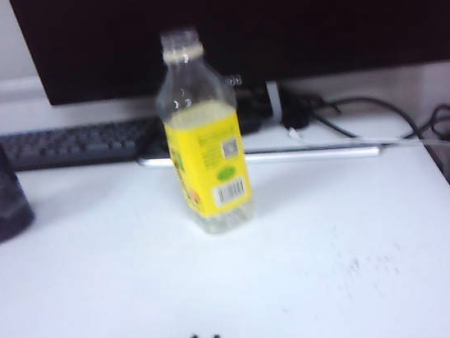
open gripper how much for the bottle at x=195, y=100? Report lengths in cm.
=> about 6.0 centimetres
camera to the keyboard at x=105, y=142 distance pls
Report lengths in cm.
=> about 52.3 centimetres
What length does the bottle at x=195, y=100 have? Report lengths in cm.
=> about 17.0 centimetres
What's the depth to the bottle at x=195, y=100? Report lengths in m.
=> about 0.287 metres
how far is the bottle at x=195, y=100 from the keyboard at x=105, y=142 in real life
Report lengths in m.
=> about 0.283 metres
